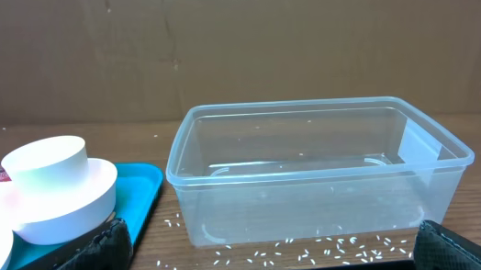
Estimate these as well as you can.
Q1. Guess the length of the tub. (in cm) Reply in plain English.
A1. It's 30 centimeters long.

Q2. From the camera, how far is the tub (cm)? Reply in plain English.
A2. Depth: 29 centimeters.

